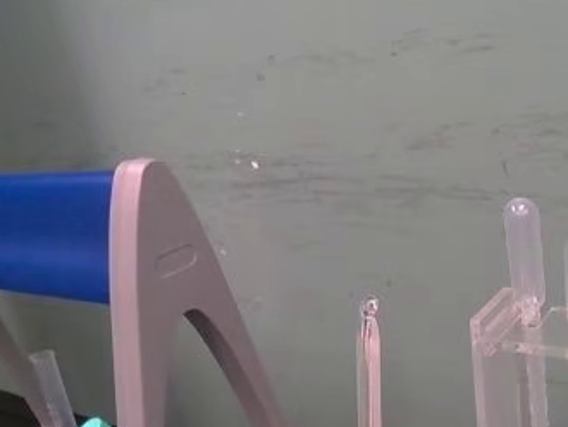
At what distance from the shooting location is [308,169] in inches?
29.88

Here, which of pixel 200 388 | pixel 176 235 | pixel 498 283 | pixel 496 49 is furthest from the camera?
pixel 200 388

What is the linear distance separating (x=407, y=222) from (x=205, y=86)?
0.964 feet

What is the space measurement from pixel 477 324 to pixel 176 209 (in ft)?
0.526

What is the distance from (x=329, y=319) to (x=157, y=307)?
1.577ft

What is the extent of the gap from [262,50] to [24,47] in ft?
1.423

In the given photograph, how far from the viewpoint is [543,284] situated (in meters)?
0.303

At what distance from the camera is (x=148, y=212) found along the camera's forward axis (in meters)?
0.337

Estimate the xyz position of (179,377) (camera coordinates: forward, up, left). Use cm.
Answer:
(100.0, -24.5, 15.5)

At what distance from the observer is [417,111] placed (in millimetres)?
658

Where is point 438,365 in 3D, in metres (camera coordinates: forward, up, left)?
(0.718, -0.166, -0.168)

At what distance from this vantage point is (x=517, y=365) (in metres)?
0.323

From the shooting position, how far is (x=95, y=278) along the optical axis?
35.7cm

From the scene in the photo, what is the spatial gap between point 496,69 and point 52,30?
62.7cm

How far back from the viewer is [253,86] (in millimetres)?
777

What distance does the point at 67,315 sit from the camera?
1.136 m

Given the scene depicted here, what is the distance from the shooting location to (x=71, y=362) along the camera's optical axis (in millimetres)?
1178

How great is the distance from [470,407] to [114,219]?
0.506 metres

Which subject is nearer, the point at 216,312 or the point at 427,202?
the point at 216,312

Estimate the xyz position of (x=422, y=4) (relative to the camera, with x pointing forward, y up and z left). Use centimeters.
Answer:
(62.9, 18.7, -12.6)

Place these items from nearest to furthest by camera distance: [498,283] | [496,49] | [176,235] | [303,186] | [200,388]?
[176,235]
[496,49]
[498,283]
[303,186]
[200,388]

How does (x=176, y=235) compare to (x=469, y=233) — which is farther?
(x=469, y=233)

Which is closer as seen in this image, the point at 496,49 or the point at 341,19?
the point at 496,49
